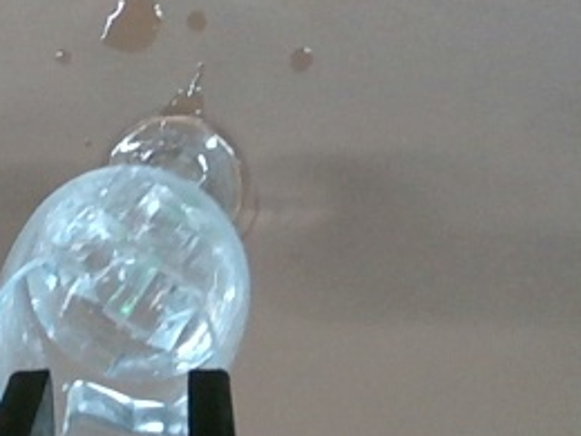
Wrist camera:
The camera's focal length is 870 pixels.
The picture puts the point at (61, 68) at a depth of 400 mm.
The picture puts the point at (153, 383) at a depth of 224 mm.
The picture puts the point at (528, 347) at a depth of 443 mm.
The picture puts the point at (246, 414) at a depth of 449 mm.
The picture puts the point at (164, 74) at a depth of 403 mm.
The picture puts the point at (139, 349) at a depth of 227 mm.
